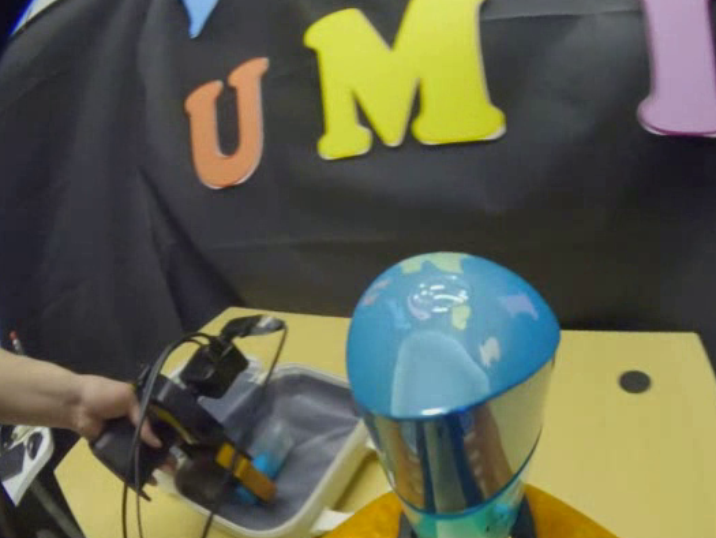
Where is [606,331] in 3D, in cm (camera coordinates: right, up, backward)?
(47.4, -13.5, -71.3)

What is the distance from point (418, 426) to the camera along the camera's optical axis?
0.061 metres

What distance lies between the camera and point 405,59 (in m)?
0.692

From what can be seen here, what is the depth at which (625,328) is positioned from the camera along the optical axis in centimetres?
70.4

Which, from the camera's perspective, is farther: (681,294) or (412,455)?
(681,294)

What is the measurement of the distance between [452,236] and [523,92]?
1.088ft

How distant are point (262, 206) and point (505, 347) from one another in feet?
3.271

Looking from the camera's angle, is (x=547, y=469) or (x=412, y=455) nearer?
(x=412, y=455)

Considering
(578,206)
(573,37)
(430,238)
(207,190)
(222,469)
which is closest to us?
(222,469)

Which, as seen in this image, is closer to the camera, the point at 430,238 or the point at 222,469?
the point at 222,469

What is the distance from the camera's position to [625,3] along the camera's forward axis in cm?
45.8

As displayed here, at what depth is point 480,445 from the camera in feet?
0.206

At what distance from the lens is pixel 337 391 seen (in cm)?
65.0

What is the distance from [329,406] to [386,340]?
0.634m

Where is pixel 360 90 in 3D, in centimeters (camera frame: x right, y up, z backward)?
(-1.4, 38.8, -76.2)

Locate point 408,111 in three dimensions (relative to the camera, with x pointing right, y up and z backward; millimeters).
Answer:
(78, 329, -735)

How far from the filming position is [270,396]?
685mm

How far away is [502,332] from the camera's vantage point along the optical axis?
0.064 metres

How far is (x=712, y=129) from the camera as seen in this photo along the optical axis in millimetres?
476

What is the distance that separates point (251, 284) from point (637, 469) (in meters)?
0.998

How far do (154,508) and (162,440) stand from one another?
26.4cm

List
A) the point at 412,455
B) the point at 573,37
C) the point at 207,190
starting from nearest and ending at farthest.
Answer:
the point at 412,455 < the point at 573,37 < the point at 207,190

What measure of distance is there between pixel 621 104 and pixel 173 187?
3.800ft
